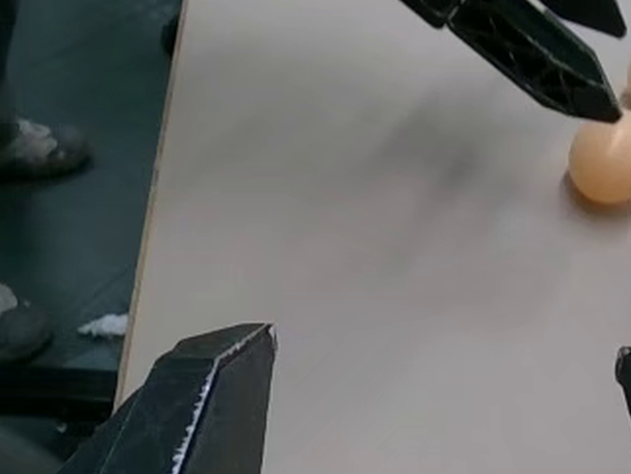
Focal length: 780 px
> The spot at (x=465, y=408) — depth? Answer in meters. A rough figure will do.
~0.26 m.
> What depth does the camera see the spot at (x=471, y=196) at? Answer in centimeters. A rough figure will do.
~34 cm.
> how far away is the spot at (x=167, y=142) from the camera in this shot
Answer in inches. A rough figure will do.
~13 in.
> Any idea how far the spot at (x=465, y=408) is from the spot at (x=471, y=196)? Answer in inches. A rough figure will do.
~4 in.
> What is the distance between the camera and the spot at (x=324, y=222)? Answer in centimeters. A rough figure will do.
~32 cm.
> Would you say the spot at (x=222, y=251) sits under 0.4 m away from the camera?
Yes.
